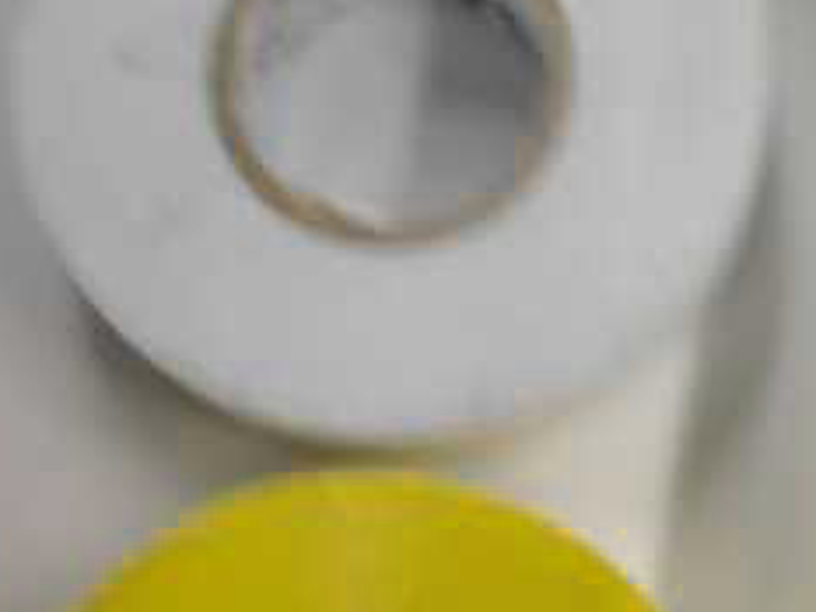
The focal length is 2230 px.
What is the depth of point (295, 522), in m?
0.221
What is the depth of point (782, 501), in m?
0.241
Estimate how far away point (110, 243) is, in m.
0.223
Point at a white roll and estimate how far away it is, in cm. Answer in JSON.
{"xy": [393, 89], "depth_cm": 24.2}
